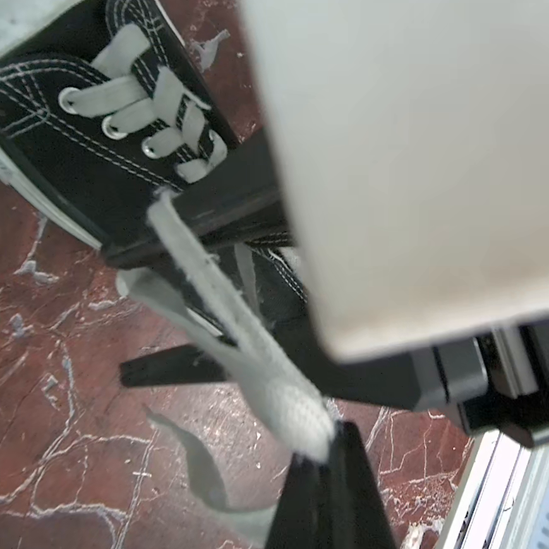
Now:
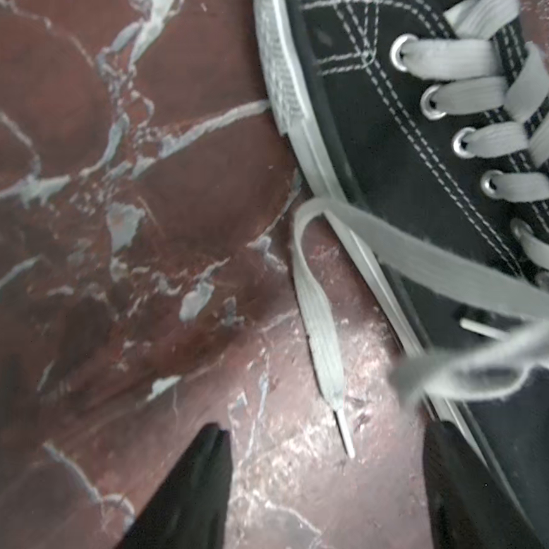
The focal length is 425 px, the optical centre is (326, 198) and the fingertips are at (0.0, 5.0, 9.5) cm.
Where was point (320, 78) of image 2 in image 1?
[10, 140]
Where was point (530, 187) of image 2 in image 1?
[196, 169]
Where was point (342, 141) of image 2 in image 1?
[49, 180]
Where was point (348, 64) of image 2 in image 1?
[29, 124]
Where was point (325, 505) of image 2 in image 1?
[146, 423]
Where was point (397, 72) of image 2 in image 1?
[73, 116]
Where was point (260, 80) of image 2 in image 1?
out of view
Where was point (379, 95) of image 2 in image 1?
[66, 136]
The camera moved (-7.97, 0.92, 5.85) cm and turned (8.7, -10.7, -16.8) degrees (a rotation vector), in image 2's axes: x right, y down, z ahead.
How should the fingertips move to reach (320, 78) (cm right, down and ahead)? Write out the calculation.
In image 1: (10, 140)
Lens distortion: small
With the camera's turn undone = (10, 140) rotated by (-8.7, 10.7, 16.8) degrees = (140, 140)
Shift in x = 140 - 320 = -180 px
Pixels from centre = 140 - 326 = -186 px
Depth = (focal length * move right - pixels from centre * move ahead) / shift = (425 * (-7.97) - (-186) * 5.85) / (-180) = (-3387.25 - (-1088.1)) / (-180) = -2299.15 / (-180) = 12.8 cm
Right of the camera ~ -0.2 cm
Down from the camera ~ -3.4 cm
Offset = (right, down, depth) - fingertips = (-0.2, -3.4, 12.8) - (0.0, 5.0, 9.5) = (-0.2, -8.4, 3.3) cm
Between the fingers? no
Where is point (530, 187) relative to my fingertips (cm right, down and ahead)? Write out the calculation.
In image 1: (196, 169)
Lens distortion: small
With the camera's turn undone = (196, 169) rotated by (-8.7, 10.7, 16.8) degrees = (282, 209)
Shift in x = 282 - 530 = -248 px
Pixels from centre = 282 - 326 = -44 px
Depth = (focal length * move right - pixels from centre * move ahead) / shift = (425 * (-7.97) - (-44) * 5.85) / (-248) = (-3387.25 - (-257.4)) / (-248) = -3129.85 / (-248) = 12.6 cm
Right of the camera = (x - centre x) * depth / focal length = (530 - 326) * 12.6 / 425 = 6.0 cm
Down from the camera = (y - centre y) * depth / focal length = (187 - 198) * 12.6 / 425 = -0.3 cm
Offset = (right, down, depth) - fingertips = (6.0, -0.3, 12.6) - (0.0, 5.0, 9.5) = (6.0, -5.3, 3.1) cm
Between the fingers? no
